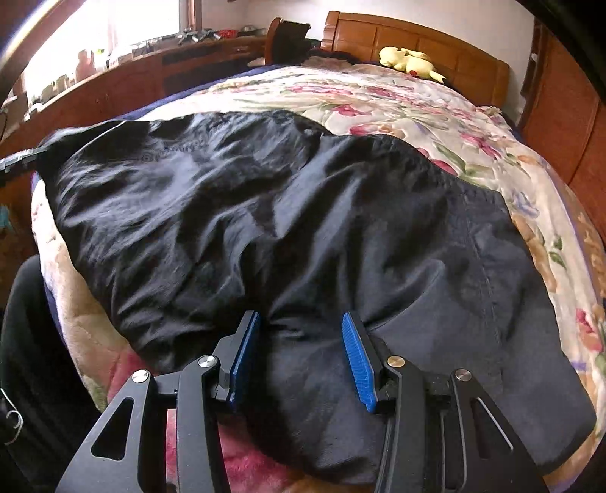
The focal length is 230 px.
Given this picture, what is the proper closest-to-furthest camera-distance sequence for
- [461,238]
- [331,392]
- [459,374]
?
1. [459,374]
2. [331,392]
3. [461,238]

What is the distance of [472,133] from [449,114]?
214 mm

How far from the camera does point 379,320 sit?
0.127 meters

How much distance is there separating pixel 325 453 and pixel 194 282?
0.113 m

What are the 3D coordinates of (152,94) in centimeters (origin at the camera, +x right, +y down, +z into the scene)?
(-79.1, -84.6, 82.3)

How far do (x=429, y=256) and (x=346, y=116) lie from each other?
1.120 feet

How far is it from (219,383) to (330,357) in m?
0.062

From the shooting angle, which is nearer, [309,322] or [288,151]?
[309,322]

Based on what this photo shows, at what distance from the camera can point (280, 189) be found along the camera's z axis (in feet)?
0.628

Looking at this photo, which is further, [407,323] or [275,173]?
[275,173]

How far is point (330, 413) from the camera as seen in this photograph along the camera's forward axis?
0.298ft

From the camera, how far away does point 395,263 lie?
0.147 m

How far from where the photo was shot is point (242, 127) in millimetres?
250

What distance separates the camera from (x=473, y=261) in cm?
15.5

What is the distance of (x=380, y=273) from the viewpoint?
0.142m

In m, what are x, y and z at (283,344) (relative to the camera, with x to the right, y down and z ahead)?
(-0.010, 0.047, 0.116)

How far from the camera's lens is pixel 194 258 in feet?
0.441

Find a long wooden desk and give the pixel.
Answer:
[125, 79]
